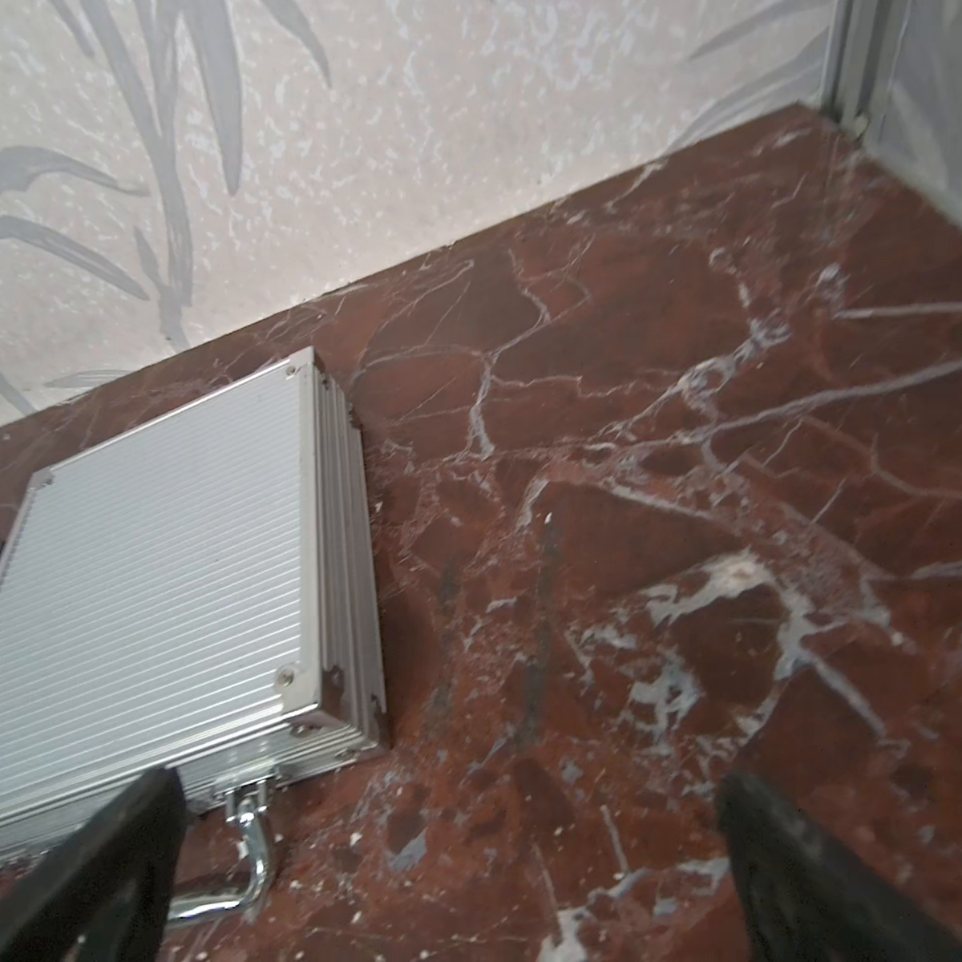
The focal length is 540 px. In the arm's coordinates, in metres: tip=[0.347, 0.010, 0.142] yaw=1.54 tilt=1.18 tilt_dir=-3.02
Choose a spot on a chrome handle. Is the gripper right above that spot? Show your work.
Chrome handle: pixel (208, 899)
Going straight down, the gripper lands at: (579, 879)
Offset right in the picture ≈ -0.155 m
Offset up in the picture ≈ -0.004 m
Picture right, in the arm's axes = (cos(yaw), sin(yaw)) = (cos(1.54), sin(1.54)) = (0.031, 1.000)
Picture up, in the arm's axes = (-sin(yaw), cos(yaw)) = (-1.000, 0.031)
Move = offset right * picture right + offset up * picture up = -0.155 * (0.031, 1.000) + (-0.004) * (-1.000, 0.031) = (-0.001, -0.155) m
Target = tip + move = (0.347, 0.010) + (-0.001, -0.155) = (0.346, -0.145) m
Distance to move = sqrt((-0.001)^2 + (-0.155)^2) = 0.155 m
Lined up (within 0.02 m)? 0.155 >= 0.02, so no
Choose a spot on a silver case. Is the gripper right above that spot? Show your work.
Silver case: pixel (176, 626)
Going straight down, the gripper lands at: (579, 879)
Offset right in the picture ≈ -0.153 m
Offset up in the picture ≈ 0.084 m
Picture right, in the arm's axes = (cos(yaw), sin(yaw)) = (cos(1.54), sin(1.54)) = (0.031, 1.000)
Picture up, in the arm's axes = (-sin(yaw), cos(yaw)) = (-1.000, 0.031)
Move = offset right * picture right + offset up * picture up = -0.153 * (0.031, 1.000) + 0.084 * (-1.000, 0.031) = (-0.089, -0.150) m
Target = tip + move = (0.347, 0.010) + (-0.089, -0.150) = (0.258, -0.140) m
Distance to move = sqrt((-0.089)^2 + (-0.150)^2) = 0.174 m
Lined up (within 0.02 m)? 0.174 >= 0.02, so no
